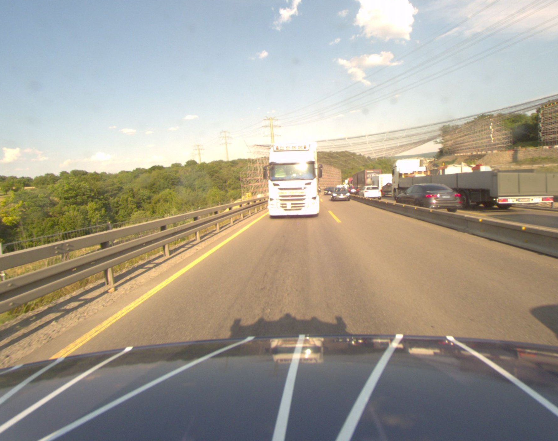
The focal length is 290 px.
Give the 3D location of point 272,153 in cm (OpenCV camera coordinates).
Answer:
(-29, -320, 1355)

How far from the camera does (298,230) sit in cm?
1084

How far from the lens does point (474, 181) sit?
530 inches

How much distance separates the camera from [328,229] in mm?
10741

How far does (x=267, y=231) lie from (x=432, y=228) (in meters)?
5.95

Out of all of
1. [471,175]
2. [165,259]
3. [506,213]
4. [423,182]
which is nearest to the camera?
[165,259]

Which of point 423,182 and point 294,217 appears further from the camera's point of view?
point 423,182

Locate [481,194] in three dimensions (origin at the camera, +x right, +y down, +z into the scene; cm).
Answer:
(995, -123, 1329)

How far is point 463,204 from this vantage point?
1179cm

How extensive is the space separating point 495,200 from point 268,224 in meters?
12.2

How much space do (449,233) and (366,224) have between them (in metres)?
3.40

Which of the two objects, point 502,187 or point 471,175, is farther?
point 471,175

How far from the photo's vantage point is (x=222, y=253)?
765 centimetres

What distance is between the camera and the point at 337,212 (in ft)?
56.1

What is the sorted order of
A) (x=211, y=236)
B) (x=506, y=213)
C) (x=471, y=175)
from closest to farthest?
(x=211, y=236) → (x=506, y=213) → (x=471, y=175)

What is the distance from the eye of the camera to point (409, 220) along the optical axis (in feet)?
40.0

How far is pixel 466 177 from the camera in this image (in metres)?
14.0

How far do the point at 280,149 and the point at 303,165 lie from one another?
1333 millimetres

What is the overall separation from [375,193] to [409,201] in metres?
10.7

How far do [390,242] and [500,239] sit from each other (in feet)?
8.46

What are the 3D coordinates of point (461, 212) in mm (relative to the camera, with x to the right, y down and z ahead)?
(8491, -357, 12779)

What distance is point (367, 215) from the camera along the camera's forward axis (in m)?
14.6

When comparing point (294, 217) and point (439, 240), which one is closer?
point (439, 240)
